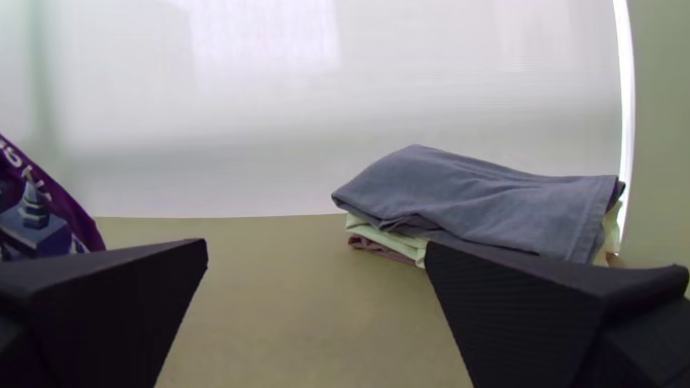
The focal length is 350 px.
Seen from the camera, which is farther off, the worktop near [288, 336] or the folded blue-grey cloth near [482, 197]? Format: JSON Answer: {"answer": "folded blue-grey cloth"}
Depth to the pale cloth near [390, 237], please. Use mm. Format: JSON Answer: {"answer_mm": 407}
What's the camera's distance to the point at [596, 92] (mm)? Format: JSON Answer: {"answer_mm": 569}
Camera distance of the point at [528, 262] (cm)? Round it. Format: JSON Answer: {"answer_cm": 7}
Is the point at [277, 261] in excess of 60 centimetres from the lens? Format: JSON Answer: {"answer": false}
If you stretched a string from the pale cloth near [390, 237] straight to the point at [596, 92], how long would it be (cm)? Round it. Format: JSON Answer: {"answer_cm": 55}
